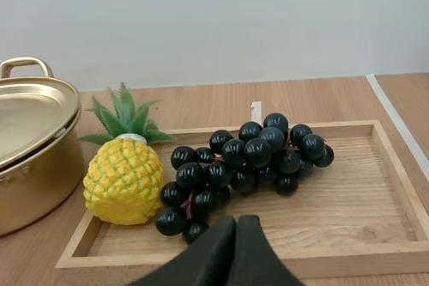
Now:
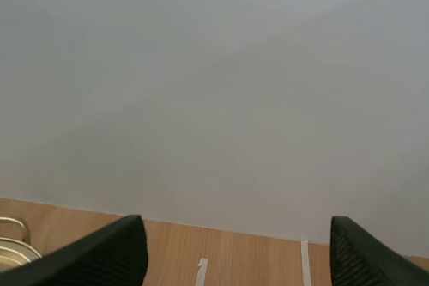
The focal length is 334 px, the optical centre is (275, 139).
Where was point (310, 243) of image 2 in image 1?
[376, 75]
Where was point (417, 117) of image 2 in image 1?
out of view
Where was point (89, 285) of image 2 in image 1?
on the gripper
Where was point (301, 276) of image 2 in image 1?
[376, 98]
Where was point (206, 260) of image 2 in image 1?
[259, 102]
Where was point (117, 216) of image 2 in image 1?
[154, 89]
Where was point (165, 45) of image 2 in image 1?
out of view
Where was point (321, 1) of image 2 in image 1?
out of view
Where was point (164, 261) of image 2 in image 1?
[211, 109]
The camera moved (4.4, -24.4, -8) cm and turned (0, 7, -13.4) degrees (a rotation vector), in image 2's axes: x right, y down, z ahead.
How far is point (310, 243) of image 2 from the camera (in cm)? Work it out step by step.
Match in image 1: (376, 75)
Lens distortion: small
Corrected for the turn = (376, 75) rotated by (0, -7, 13.4) degrees = (345, 97)
Shift in y = 97 - 243 = -146 px
Pixels from centre = 97 - 139 = -42 px
Depth = (focal length * move down - pixels from centre * move ahead) / shift = (334 * (-24.4) - (-42) * (-8)) / (-146) = (-8149.6 - 336) / (-146) = -8485.6 / (-146) = 58.1 cm
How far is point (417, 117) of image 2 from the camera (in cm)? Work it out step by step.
Match in image 1: out of view, so can't triangulate
Depth ≈ 43.0 cm
